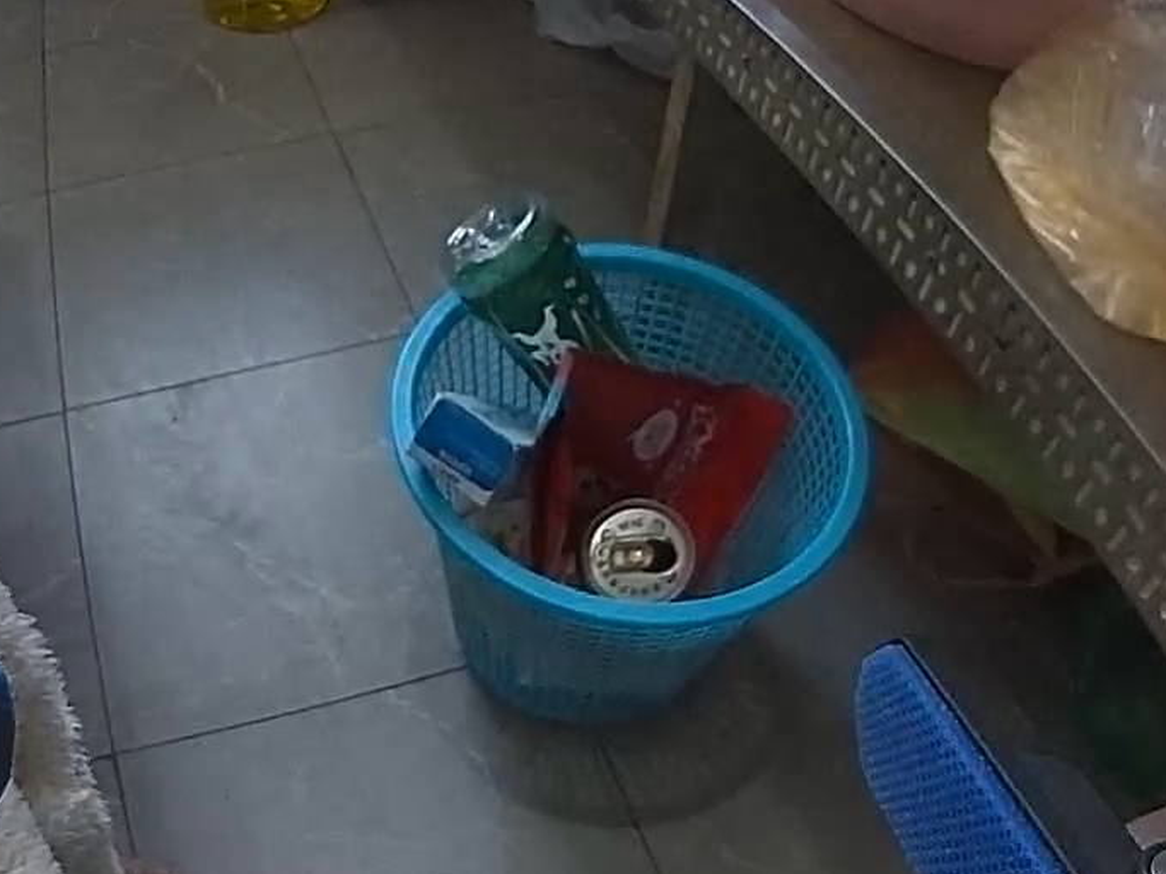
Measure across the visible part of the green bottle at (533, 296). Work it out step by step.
Actual size ~ 5.9 cm
Edge pixels: (489, 322), (588, 265)
Size in pixels = sqrt((588 - 489)**2 + (322 - 265)**2) = 114 px
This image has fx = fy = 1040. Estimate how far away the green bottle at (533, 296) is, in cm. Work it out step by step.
Depth = focal length * actual size / size in pixels = 1040 * 5.9 / 114 = 53.8 cm
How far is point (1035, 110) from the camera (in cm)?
43.6
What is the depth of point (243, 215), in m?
0.960
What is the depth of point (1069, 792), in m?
0.077
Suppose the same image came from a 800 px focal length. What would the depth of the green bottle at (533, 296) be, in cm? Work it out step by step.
Depth = focal length * actual size / size in pixels = 800 * 5.9 / 114 = 41.4 cm
